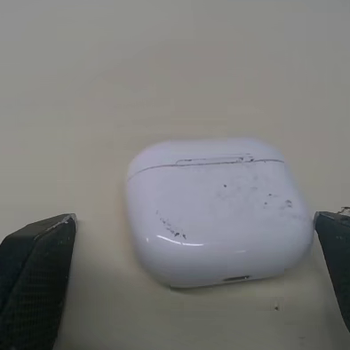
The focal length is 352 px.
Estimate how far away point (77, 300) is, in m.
0.09
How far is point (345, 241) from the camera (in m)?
0.08
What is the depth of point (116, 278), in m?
0.10
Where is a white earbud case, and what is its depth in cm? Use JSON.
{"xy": [216, 210], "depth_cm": 9.1}
